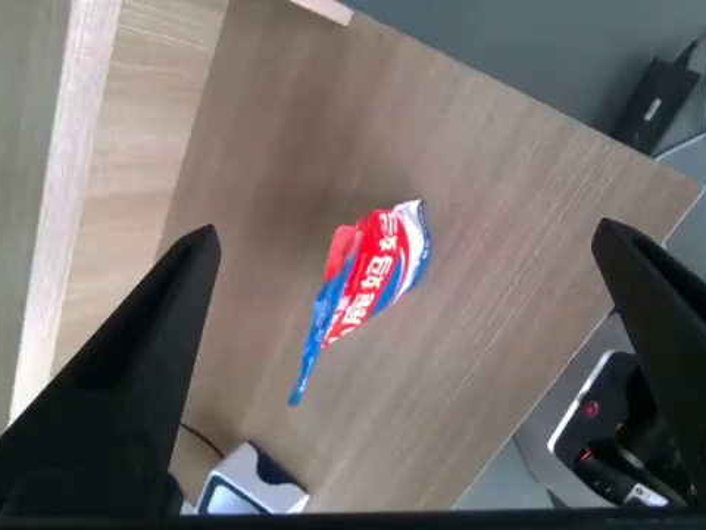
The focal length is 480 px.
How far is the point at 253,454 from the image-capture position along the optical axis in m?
0.616

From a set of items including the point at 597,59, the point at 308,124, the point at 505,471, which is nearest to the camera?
the point at 308,124

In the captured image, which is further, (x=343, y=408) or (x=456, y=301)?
(x=343, y=408)

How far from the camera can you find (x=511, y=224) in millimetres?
422

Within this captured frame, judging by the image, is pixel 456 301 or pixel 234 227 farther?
pixel 234 227

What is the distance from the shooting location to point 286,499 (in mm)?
582

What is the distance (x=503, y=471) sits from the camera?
1.195m

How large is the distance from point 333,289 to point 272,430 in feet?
1.115

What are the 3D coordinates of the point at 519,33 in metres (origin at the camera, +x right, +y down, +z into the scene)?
(0.382, -0.530, 1.074)

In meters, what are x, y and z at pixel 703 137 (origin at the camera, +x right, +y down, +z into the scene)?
(0.728, -0.264, 0.960)

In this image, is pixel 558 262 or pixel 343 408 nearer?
pixel 558 262

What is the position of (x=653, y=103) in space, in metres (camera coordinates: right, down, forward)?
(0.621, -0.332, 0.959)

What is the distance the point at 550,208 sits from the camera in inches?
15.93

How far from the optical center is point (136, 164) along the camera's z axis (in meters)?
0.526

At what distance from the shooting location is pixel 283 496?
0.582 m

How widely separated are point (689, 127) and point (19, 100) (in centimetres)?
114.6

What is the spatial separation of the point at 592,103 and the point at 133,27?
0.951m

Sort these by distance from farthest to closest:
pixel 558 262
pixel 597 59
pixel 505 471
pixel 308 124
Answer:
pixel 505 471, pixel 597 59, pixel 308 124, pixel 558 262

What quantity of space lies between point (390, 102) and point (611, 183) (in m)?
0.209

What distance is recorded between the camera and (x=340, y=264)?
1.077 ft

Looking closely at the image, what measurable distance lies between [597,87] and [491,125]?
2.560 ft

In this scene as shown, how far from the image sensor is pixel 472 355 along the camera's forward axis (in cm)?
46.0
